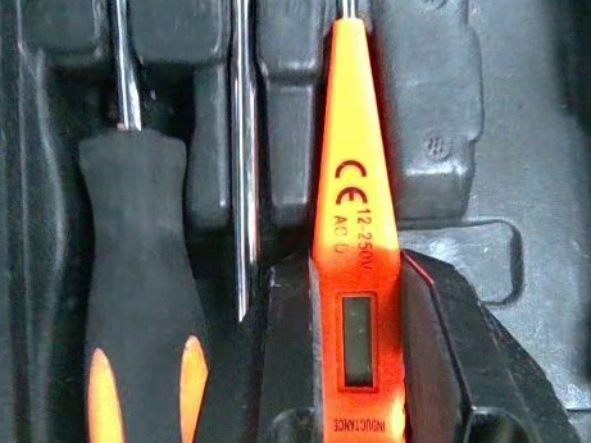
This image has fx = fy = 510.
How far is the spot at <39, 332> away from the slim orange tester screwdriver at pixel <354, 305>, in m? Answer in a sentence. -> A straight line from the spot at <39, 332> to the slim orange tester screwdriver at pixel <354, 305> would be 0.056 metres long.
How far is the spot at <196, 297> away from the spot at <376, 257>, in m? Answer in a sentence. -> A straight line from the spot at <196, 297> to the spot at <376, 257> would be 0.035 metres long.
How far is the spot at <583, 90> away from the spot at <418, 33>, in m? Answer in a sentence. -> A straight line from the spot at <583, 90> to the spot at <418, 33> would be 0.044 metres long.
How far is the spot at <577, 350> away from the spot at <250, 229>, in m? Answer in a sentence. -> A straight line from the spot at <577, 350> to the spot at <250, 229> would be 0.078 metres long.
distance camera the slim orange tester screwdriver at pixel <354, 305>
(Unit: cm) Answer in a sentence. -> Looking through the camera, the slim orange tester screwdriver at pixel <354, 305> is about 9.3 centimetres away.
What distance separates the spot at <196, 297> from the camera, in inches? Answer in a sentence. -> The distance from the camera to the spot at <196, 297> is 3.8 inches.
